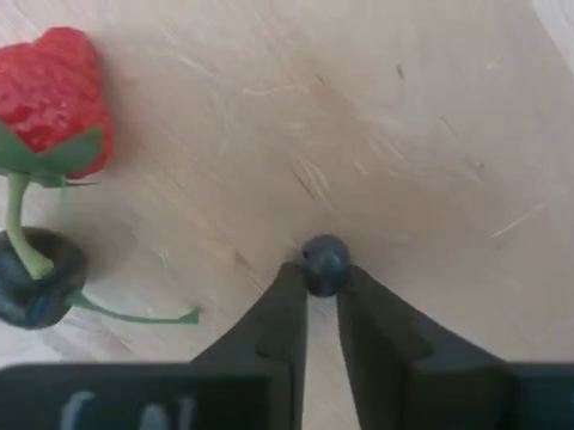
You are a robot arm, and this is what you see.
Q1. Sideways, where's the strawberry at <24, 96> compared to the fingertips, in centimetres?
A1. left: 6.3 centimetres

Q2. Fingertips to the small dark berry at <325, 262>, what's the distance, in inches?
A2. 0.4 inches

